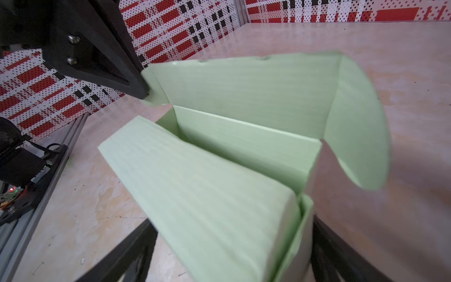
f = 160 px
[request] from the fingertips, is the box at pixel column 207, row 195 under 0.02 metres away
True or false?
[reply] False
